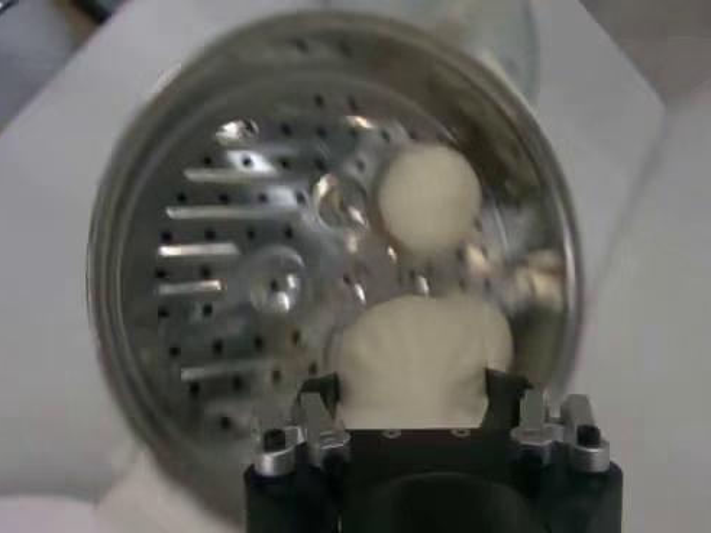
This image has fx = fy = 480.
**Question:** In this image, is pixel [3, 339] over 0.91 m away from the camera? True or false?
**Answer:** False.

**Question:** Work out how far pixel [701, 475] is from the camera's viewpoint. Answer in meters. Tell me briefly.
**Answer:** Roughly 0.408 m.

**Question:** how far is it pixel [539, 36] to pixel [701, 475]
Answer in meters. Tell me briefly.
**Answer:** roughly 0.518 m

